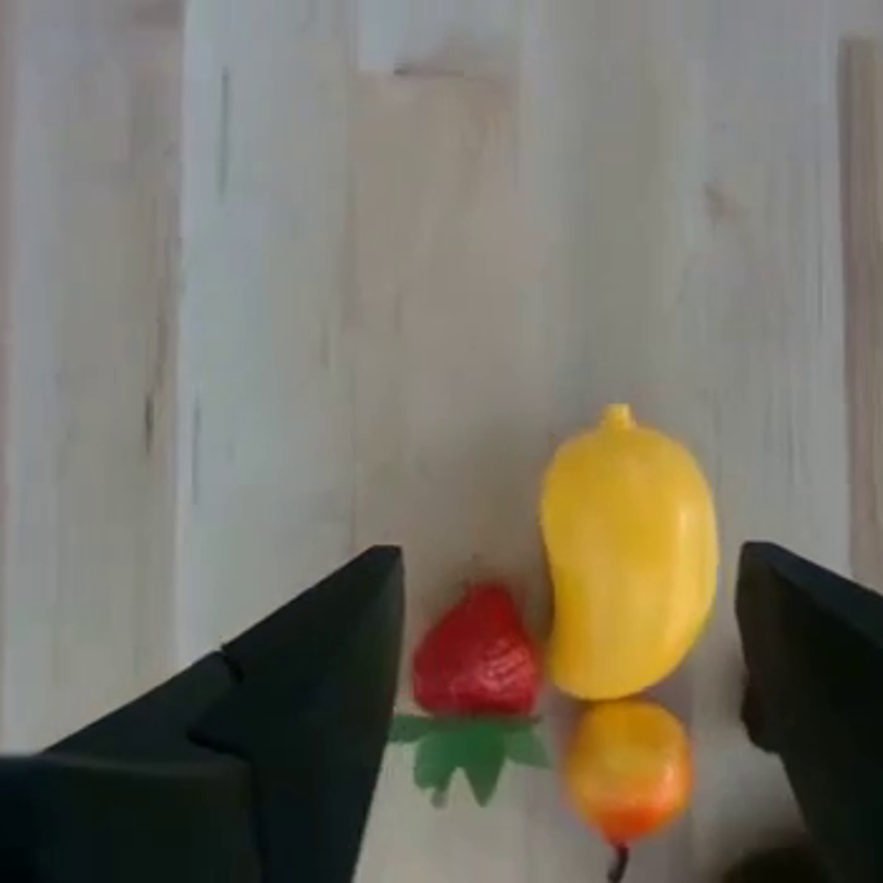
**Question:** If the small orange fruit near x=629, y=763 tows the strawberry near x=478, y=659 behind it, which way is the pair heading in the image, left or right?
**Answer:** Right.

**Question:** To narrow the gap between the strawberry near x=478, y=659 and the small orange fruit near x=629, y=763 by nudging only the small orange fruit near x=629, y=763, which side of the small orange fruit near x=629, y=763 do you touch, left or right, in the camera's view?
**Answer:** Right.

